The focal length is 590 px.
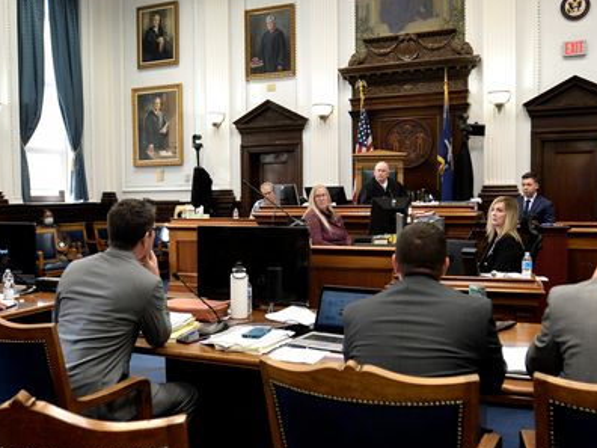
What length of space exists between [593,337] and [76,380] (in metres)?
1.92

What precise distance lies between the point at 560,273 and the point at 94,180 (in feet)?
28.2

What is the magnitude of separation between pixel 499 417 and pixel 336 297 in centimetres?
175

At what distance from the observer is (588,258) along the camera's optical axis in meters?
6.36

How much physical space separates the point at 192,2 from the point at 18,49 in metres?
3.13

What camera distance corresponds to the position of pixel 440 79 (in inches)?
358

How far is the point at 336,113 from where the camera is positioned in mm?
9757

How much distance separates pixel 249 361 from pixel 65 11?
10342 millimetres

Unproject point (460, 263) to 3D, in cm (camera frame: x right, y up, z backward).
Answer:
(117, -29, -425)

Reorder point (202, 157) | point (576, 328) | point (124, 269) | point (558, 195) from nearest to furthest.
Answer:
point (576, 328) → point (124, 269) → point (558, 195) → point (202, 157)

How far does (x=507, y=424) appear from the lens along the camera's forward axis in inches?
144

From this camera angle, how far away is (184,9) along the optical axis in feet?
36.4

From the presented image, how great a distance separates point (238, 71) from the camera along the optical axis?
418 inches

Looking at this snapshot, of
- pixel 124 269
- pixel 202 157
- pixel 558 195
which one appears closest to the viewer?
pixel 124 269

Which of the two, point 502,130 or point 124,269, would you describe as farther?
point 502,130

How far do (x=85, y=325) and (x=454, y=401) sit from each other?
163 cm

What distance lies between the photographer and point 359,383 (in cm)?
141

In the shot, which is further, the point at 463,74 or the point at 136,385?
the point at 463,74

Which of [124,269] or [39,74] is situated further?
[39,74]

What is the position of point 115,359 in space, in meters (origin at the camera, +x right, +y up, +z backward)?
(-0.77, -0.57, -2.48)

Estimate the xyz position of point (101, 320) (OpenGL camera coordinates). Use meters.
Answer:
(-0.81, -0.40, -2.44)

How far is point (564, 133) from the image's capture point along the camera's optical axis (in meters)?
8.48

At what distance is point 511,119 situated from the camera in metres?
8.73
